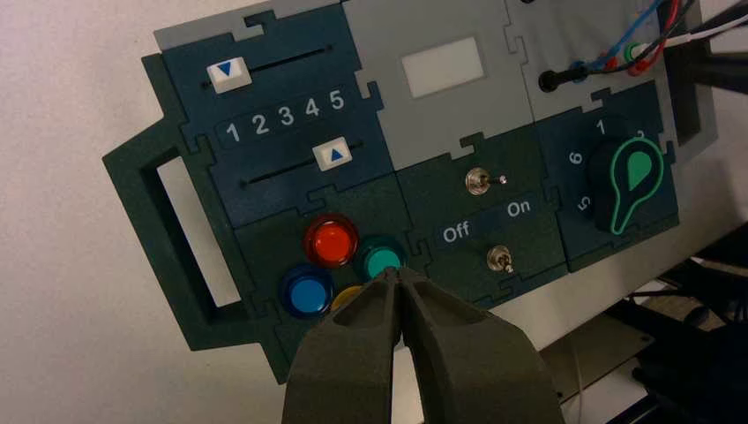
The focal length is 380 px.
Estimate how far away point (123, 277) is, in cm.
28.4
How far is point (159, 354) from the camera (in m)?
0.296
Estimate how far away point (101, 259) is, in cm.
27.9
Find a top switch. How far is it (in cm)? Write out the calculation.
Location: (227, 72)
Edges: (211, 81), (247, 69)
Apparent span = sqrt((247 - 211)^2 + (81 - 69)^2) = 38 px
Real span ≈ 2.0 cm
Distance = focal length * real span / apparent span = 380 * 2.0 / 38 = 20.0 cm
